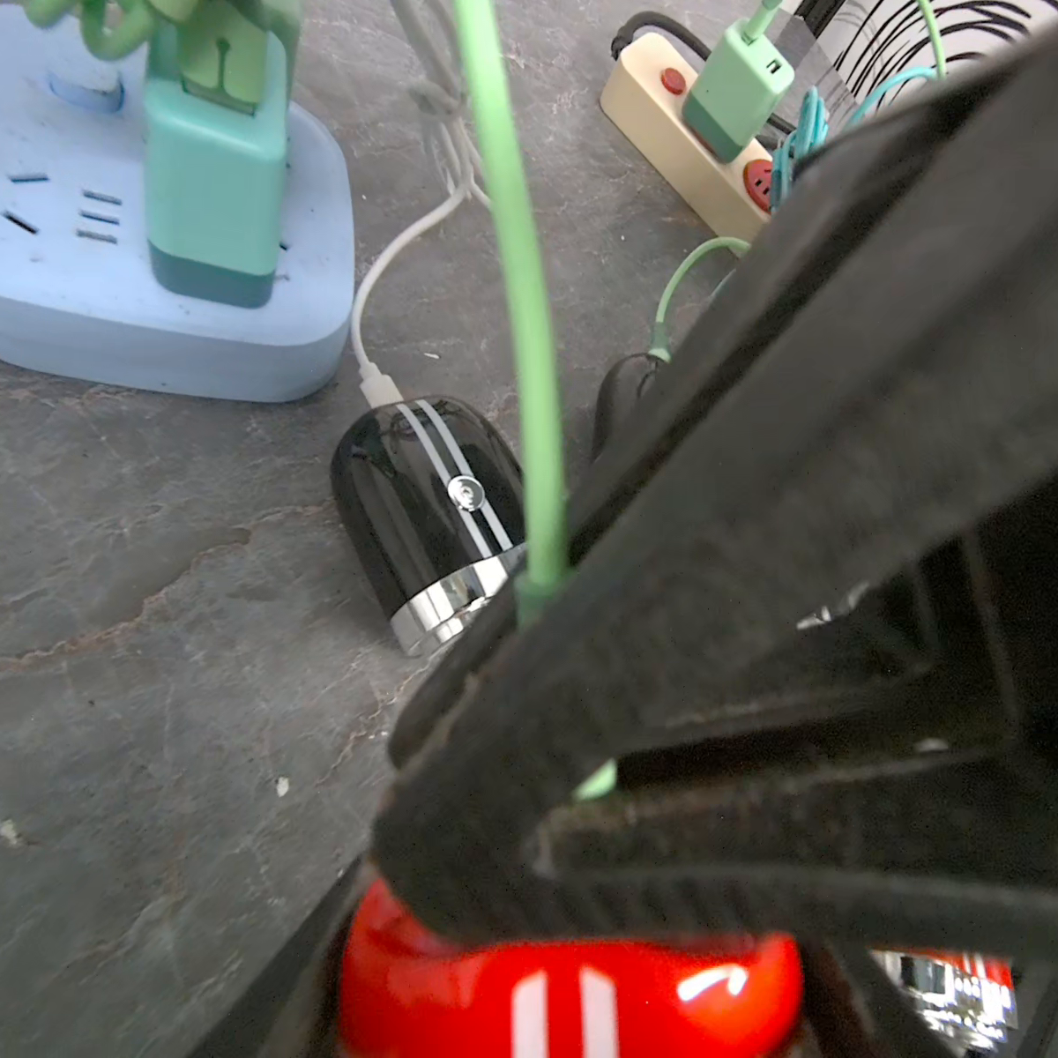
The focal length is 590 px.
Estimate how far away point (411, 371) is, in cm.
21.3
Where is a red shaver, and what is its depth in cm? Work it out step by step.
Pixel: (560, 990)
Edges: (341, 968), (800, 968)
Size in pixels = 800 − 341 = 459 px
True size ≈ 4.9 cm
Distance from the camera = focal length × true size / size in pixels = 590 × 4.9 / 459 = 6.3 cm
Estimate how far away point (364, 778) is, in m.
0.15
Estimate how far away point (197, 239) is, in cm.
13.7
